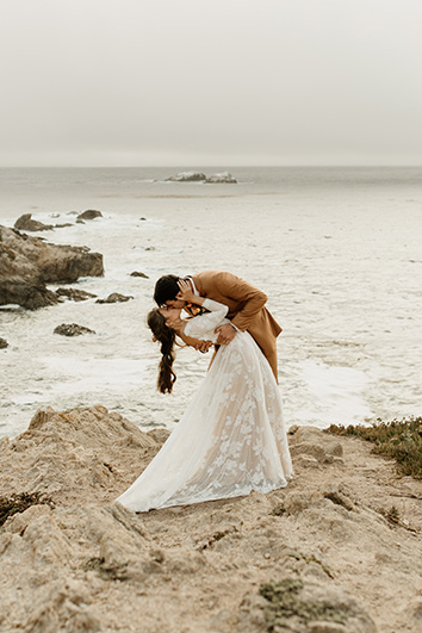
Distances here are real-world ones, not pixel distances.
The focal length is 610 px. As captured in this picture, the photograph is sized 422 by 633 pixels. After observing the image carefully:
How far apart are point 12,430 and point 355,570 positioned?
801cm

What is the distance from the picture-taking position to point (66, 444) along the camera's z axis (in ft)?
26.4

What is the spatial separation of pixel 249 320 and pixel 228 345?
35 cm

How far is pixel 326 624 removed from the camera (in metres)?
3.56

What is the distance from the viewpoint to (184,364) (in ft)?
51.2

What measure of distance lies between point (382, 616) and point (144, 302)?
59.7 feet

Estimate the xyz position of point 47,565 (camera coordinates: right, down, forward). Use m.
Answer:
(-1.20, 1.81, 4.57)

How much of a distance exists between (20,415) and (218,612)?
8.85 m

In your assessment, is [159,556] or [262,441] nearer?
[159,556]

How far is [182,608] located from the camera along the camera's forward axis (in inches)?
158

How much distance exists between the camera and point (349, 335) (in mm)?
17783

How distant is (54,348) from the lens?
16.3 m

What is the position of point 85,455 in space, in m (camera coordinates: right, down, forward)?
(-1.57, 1.73, 7.70)

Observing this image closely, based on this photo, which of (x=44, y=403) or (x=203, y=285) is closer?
(x=203, y=285)

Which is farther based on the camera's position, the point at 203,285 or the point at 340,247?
the point at 340,247

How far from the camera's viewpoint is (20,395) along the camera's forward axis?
13.0 meters

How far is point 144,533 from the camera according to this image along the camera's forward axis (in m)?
5.25

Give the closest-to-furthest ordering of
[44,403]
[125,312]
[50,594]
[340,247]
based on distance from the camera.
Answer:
[50,594], [44,403], [125,312], [340,247]

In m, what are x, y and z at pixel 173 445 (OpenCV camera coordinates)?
(-0.40, 1.37, 6.66)

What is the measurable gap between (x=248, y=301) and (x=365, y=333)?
40.3ft

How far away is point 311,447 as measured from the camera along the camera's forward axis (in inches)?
335

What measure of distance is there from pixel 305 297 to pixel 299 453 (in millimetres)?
14861

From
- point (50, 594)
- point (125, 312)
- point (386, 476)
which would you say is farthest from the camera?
point (125, 312)
